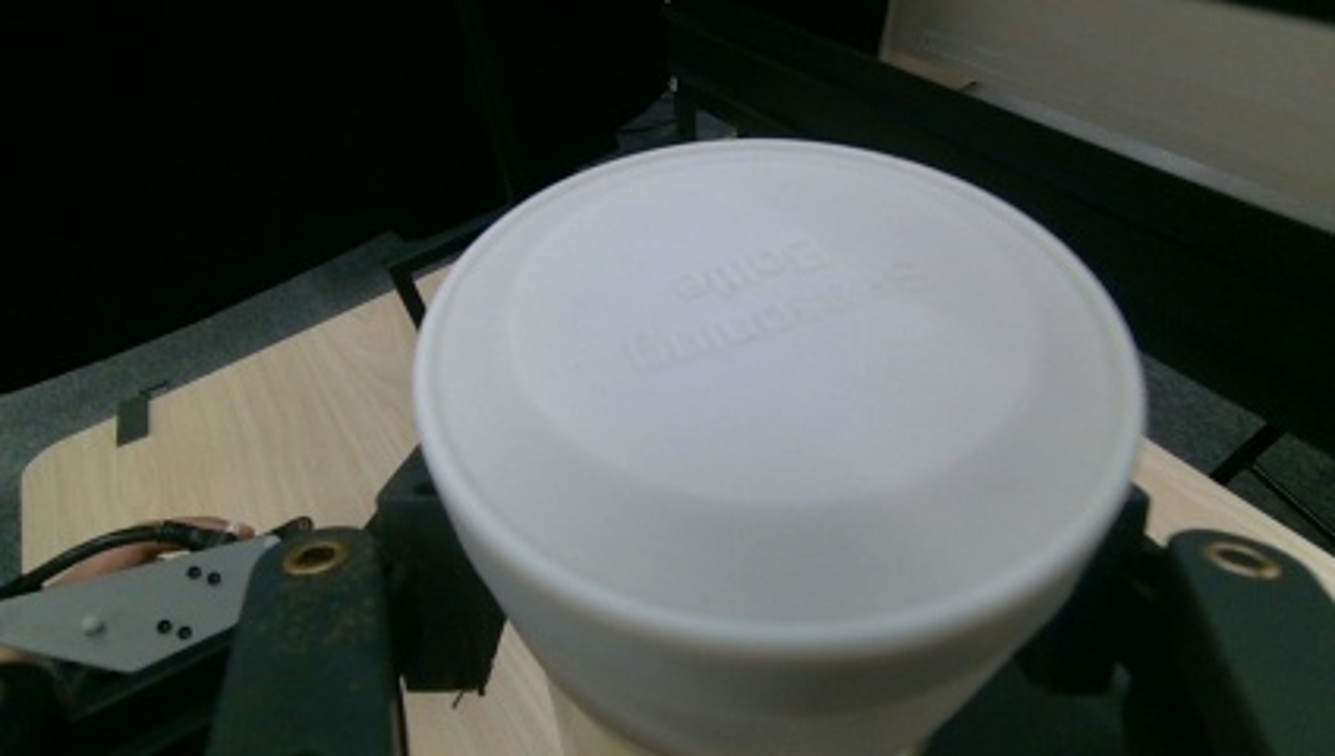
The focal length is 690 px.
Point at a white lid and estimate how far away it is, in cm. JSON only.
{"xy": [779, 392], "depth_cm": 7.0}
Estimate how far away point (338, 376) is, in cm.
49.4
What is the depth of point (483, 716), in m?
0.33
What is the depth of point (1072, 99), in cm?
144.2
